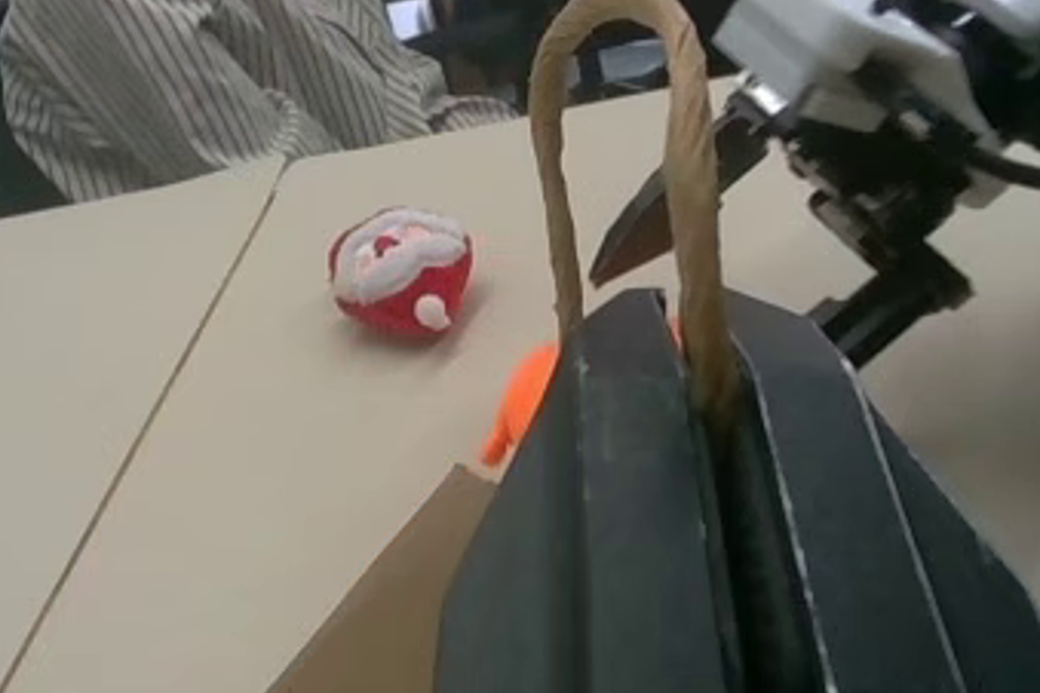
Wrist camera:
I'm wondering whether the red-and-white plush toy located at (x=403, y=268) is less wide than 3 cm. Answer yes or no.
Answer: No.
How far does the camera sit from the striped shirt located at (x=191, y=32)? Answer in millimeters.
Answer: It's 878 mm away.
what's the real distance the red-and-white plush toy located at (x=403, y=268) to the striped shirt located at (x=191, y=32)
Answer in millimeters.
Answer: Roughly 426 mm in a straight line.
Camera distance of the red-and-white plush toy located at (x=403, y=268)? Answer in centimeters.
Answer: Depth: 53.3 cm.
